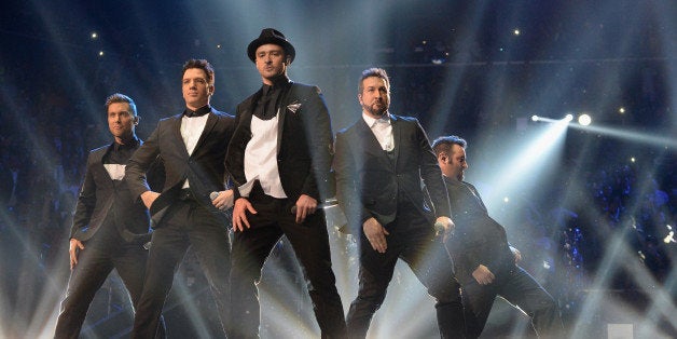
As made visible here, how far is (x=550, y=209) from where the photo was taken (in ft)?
42.6

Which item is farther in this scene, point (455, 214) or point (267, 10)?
point (267, 10)

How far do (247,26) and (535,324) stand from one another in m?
9.56

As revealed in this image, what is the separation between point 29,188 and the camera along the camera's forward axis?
9641mm

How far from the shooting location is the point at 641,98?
13.9 metres

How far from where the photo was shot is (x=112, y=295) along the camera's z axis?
8.00m

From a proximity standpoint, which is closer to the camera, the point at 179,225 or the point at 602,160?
the point at 179,225

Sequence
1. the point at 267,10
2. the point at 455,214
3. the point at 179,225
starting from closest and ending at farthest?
the point at 179,225 < the point at 455,214 < the point at 267,10

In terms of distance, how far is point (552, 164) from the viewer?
45.5ft

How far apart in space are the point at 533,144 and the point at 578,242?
133 inches

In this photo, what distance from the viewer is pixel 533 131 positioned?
543 inches

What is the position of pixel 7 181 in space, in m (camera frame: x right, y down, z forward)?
(-4.62, 0.17, 9.47)

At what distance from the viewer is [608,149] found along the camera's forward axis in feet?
45.9

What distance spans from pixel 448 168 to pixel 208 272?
2123mm

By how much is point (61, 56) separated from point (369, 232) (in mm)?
9321

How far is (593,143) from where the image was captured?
46.2 ft

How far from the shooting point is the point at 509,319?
678cm

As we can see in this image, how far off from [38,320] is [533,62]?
1058 centimetres

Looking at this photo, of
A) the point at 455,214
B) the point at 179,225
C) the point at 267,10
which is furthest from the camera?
the point at 267,10

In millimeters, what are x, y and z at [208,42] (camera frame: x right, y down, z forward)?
(-2503, -2440, 13102)

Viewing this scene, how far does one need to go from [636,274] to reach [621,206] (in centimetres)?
297

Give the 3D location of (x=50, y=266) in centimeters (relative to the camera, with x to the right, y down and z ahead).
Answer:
(-351, 117, 828)

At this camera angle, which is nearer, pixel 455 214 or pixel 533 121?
pixel 455 214
